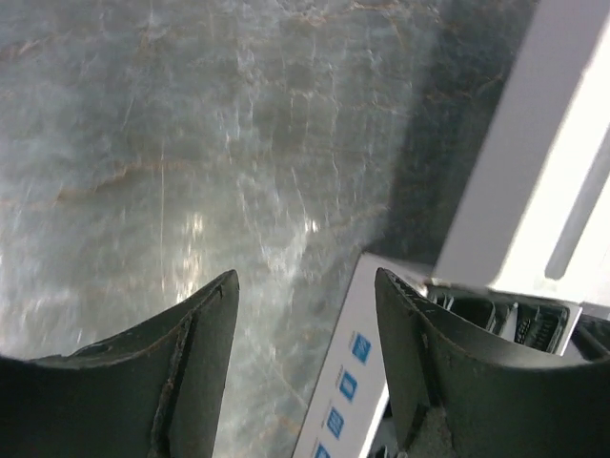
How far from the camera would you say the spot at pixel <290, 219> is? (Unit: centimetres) 23.3
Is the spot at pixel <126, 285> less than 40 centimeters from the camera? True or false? True
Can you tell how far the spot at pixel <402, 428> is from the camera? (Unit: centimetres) 10.5
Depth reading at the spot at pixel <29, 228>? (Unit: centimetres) 16.1
